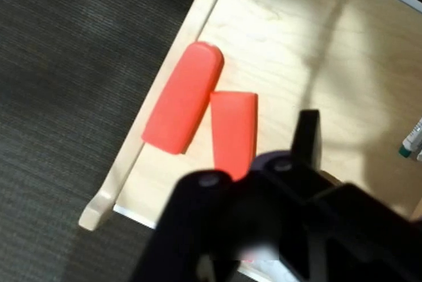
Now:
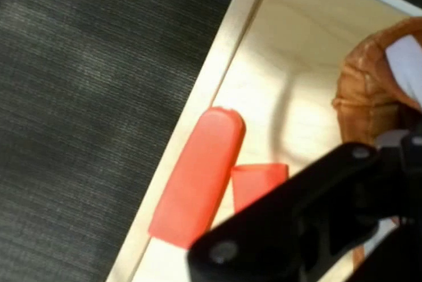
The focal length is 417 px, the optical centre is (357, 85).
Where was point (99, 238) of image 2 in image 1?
[97, 170]
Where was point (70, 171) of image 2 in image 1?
[72, 106]
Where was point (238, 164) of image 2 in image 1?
[216, 90]
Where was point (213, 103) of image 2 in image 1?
[198, 39]
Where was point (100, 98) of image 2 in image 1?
[102, 41]
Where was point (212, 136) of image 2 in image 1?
[196, 65]
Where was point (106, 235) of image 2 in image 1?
[103, 166]
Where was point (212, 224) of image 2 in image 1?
[193, 138]
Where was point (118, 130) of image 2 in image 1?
[118, 71]
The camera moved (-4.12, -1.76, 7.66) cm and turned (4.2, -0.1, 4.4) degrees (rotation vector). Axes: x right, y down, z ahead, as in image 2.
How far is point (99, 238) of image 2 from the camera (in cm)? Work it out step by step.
Same point in image 1: (97, 170)
Lens distortion: small
With the camera's turn undone = (97, 170) rotated by (-4.2, 0.1, -4.4) degrees = (102, 222)
Disparity in y = 222 - 238 = -16 px
Pixels from centre = 222 - 85 = 137 px
Depth = (focal length * move down - pixels from centre * move ahead) / disparity = (417 * (-1.76) - 137 * 7.66) / (-16) = (-733.92 - 1049.42) / (-16) = -1783.34 / (-16) = 111.5 cm
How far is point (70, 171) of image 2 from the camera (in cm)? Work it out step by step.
Same point in image 1: (72, 106)
Lens distortion: small
With the camera's turn undone = (72, 106) rotated by (-4.2, 0.1, -4.4) degrees = (74, 159)
Disparity in y = 159 - 171 = -12 px
Pixels from centre = 159 - 85 = 74 px
Depth = (focal length * move down - pixels from centre * move ahead) / disparity = (417 * (-1.76) - 74 * 7.66) / (-12) = (-733.92 - 566.84) / (-12) = -1300.76 / (-12) = 108.4 cm
